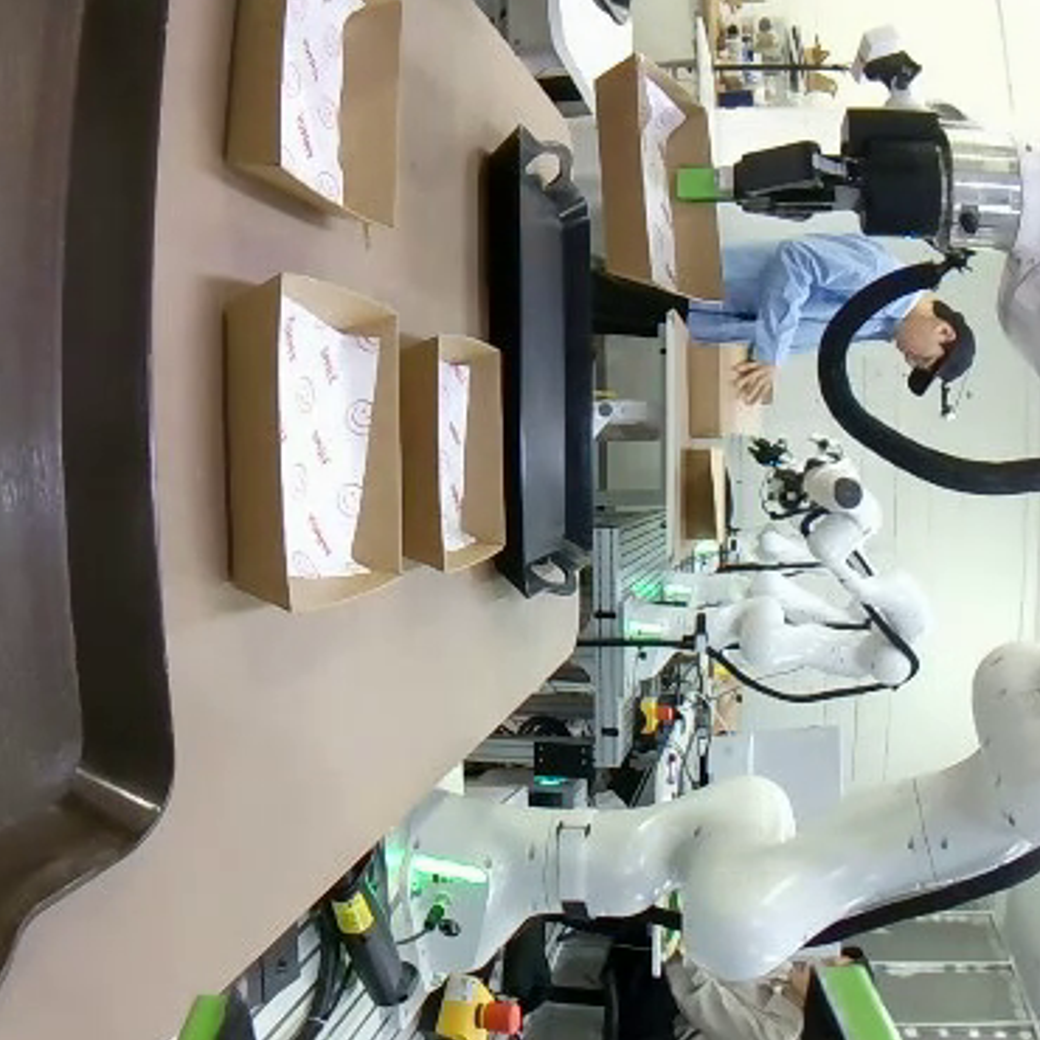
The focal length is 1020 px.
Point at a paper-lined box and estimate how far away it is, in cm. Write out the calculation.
Location: (313, 406)
Opposite edges: (309, 279), (318, 607)
Apparent span = sqrt((318 - 309)**2 + (607 - 279)**2) = 328 px
Real span ~ 15.7 cm
Depth = focal length * real span / apparent span = 1020 * 15.7 / 328 = 48.8 cm
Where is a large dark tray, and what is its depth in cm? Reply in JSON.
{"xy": [552, 240], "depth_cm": 88.5}
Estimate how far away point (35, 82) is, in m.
0.264
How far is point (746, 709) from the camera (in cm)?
325.7
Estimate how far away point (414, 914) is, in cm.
98.4
